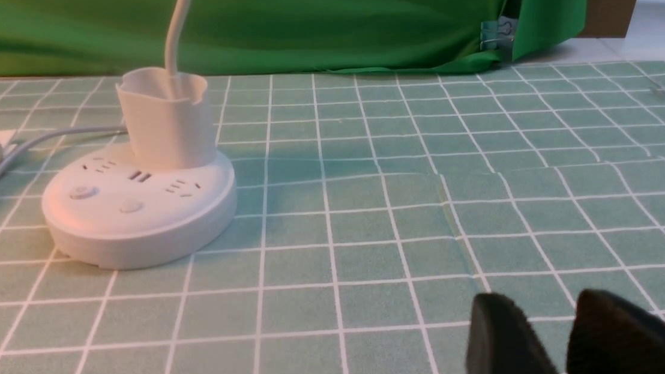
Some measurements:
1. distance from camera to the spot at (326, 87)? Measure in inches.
24.0 inches
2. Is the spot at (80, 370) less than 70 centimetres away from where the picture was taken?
Yes
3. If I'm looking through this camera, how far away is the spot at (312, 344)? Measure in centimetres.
31.0 centimetres
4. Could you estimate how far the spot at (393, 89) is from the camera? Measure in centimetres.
60.5 centimetres
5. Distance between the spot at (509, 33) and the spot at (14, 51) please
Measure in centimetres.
57.3 centimetres
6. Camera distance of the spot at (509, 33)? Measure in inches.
25.5 inches
